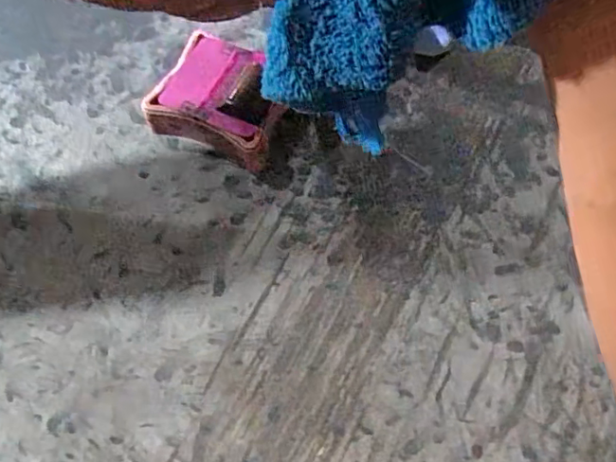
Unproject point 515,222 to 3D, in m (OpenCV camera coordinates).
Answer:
(0.168, -0.007, 0.462)

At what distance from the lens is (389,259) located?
0.45 metres

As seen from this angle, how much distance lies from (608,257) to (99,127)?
44.4cm

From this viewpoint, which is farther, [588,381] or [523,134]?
[523,134]

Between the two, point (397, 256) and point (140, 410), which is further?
point (397, 256)

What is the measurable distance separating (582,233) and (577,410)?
22.1 centimetres

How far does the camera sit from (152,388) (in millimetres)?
418

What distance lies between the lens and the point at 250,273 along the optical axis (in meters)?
0.46

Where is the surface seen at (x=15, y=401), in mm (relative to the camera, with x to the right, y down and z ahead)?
(-215, 126, 418)

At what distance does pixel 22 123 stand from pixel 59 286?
172 mm

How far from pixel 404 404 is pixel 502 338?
9.0 cm

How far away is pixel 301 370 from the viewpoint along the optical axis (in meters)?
0.42

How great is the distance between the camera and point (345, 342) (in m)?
0.43

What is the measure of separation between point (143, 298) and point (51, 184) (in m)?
0.14

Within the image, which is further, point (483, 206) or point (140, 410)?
point (483, 206)

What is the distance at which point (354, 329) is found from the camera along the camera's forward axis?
1.415ft

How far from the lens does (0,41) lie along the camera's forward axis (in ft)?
1.89

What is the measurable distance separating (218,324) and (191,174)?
140 millimetres

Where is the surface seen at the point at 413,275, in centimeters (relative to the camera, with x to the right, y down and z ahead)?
(8.3, 3.5, 44.6)

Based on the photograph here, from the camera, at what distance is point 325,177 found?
1.593 ft

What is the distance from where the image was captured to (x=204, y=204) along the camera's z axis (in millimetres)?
485
